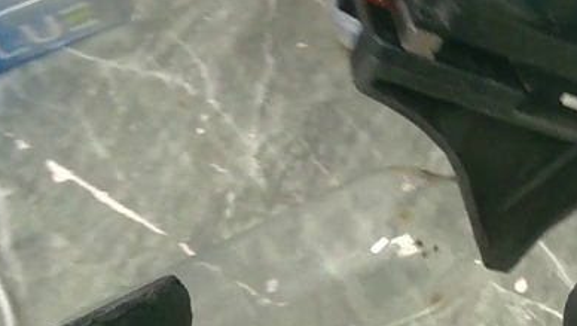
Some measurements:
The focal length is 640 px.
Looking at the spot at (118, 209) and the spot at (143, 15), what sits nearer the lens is the spot at (118, 209).
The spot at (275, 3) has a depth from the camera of 487 millimeters.
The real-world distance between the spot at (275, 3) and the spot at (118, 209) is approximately 186 millimeters.
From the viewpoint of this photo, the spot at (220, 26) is 484 millimeters away.
